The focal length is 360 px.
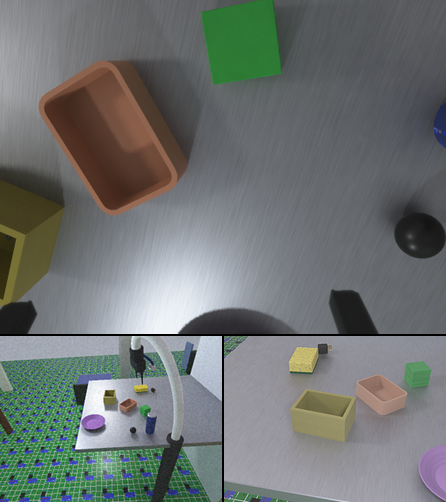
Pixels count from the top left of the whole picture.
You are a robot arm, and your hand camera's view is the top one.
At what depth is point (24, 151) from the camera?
1.214 feet

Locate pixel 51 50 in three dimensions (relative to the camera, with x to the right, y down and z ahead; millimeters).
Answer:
(-159, -108, 335)

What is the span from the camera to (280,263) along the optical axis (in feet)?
1.199

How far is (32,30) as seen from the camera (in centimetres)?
33.2

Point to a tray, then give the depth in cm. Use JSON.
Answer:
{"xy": [113, 136], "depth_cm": 34.7}

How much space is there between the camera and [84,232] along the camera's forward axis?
0.388 meters

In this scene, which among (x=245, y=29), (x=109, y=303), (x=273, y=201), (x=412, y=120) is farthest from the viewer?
(x=109, y=303)

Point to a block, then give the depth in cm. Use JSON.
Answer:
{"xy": [242, 42], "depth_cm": 25.9}

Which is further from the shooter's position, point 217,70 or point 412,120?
point 412,120

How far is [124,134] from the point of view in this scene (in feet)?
1.134

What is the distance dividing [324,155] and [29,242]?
285mm

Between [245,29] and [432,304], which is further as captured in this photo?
[432,304]

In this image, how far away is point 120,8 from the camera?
315mm

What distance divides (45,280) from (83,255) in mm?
63

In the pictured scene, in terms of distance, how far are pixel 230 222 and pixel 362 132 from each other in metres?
0.150

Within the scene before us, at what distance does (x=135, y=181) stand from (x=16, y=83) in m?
0.148

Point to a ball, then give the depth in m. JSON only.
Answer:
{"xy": [420, 235], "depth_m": 0.297}

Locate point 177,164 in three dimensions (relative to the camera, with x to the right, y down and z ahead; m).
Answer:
(-0.041, -0.002, 0.320)

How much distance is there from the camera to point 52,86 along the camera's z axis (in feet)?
1.131

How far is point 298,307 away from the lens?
0.377 meters
